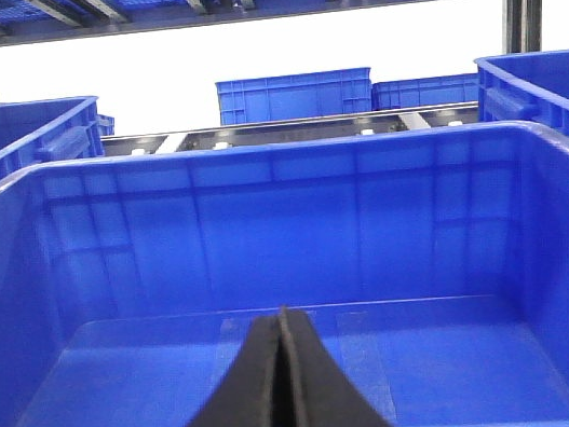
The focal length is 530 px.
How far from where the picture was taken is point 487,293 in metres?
0.488

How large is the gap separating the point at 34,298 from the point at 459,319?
0.356 metres

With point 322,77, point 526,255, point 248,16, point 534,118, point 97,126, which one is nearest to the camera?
point 526,255

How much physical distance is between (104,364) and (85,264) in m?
0.093

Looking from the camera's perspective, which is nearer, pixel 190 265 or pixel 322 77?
pixel 190 265

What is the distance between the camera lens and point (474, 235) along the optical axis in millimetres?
466

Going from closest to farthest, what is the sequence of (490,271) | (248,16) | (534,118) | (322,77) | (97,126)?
(490,271)
(534,118)
(97,126)
(322,77)
(248,16)

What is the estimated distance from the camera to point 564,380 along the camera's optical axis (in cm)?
38.8

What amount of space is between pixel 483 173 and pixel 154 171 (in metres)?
0.273

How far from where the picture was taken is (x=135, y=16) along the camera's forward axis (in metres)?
2.035

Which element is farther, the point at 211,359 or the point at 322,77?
the point at 322,77

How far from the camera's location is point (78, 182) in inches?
17.83

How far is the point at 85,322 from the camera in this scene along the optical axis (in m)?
0.502

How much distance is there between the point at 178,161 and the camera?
1.453ft

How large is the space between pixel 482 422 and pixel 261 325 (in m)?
0.314

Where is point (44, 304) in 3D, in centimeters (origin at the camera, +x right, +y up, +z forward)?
(-20.3, -7.7, 44.8)

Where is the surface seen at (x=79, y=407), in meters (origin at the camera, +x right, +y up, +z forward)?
(-0.157, -0.148, 0.408)

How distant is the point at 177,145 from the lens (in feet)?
3.397

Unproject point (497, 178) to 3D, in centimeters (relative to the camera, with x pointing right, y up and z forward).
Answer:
(17.5, 2.9, 44.5)

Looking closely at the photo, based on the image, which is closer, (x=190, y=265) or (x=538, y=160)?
(x=538, y=160)

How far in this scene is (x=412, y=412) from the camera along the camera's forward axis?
0.378 metres

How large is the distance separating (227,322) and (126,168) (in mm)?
166

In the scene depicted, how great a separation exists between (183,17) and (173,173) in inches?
69.66
